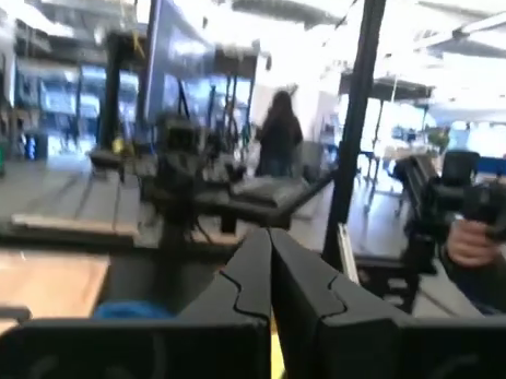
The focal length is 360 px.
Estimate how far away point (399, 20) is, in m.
4.234
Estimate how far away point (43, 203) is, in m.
3.309
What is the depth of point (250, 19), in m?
4.253
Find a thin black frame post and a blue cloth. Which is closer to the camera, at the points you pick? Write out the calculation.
Thin black frame post: pixel (349, 154), depth: about 76.0 cm
Blue cloth: pixel (128, 309), depth: about 44.4 cm
Compare the depths: 44.4 < 76.0
Closer to the camera: blue cloth
